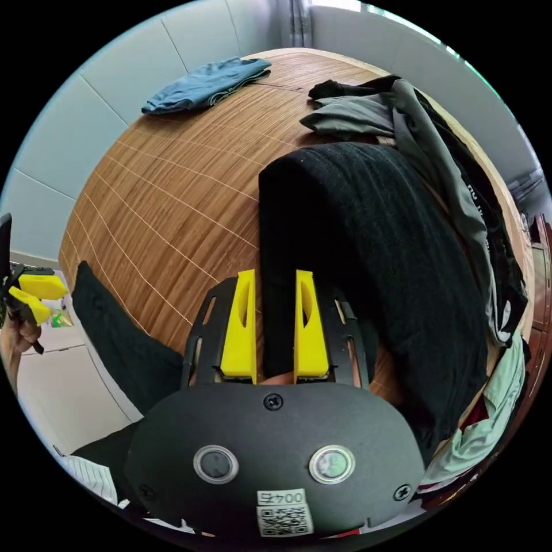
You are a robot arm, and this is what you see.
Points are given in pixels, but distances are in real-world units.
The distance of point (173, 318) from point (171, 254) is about 85 mm.
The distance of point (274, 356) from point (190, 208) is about 219 mm.
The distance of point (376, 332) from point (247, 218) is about 203 mm.
